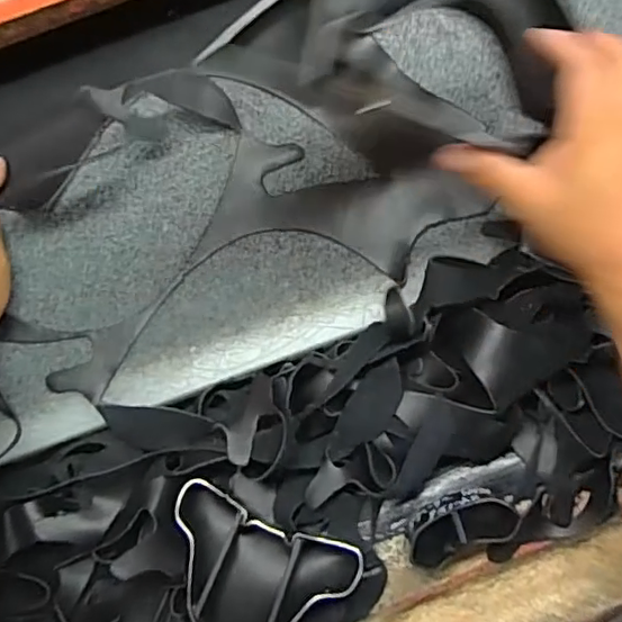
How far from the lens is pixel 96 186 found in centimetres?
50.5

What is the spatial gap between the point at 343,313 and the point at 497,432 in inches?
5.38

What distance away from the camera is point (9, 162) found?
0.50 m

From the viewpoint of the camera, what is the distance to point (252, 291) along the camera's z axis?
47.9 centimetres

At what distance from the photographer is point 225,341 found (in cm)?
47.5

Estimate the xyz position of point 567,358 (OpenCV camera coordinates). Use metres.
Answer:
(0.180, 0.033, 0.447)

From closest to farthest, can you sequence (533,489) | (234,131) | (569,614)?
(569,614), (533,489), (234,131)

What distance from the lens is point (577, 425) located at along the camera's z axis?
45.8cm

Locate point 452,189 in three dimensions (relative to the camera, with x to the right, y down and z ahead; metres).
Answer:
(0.107, -0.092, 0.480)

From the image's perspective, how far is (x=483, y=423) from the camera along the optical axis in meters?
0.44

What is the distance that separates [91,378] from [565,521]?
353 mm

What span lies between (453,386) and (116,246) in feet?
0.89

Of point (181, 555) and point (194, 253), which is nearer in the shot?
point (181, 555)

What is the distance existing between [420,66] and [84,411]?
0.36m

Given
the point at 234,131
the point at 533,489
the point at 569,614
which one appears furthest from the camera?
the point at 234,131

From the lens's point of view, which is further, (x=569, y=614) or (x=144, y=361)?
(x=144, y=361)

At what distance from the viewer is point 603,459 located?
1.439 feet

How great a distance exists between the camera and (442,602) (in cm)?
42.8

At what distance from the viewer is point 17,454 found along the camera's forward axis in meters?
0.46

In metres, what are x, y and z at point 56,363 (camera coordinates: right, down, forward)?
(-0.185, 0.038, 0.476)

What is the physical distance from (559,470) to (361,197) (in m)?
0.24

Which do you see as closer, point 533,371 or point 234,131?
point 533,371

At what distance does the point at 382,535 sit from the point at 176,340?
0.20 meters
